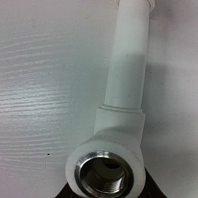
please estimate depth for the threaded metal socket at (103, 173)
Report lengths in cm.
about 7.3 cm

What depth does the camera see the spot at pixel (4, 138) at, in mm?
about 102 mm

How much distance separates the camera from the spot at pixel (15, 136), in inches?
about 4.1 in

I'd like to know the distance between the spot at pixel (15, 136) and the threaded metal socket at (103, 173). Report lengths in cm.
about 8.0 cm

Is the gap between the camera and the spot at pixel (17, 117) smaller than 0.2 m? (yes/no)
yes

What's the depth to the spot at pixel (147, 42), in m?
about 0.094 m

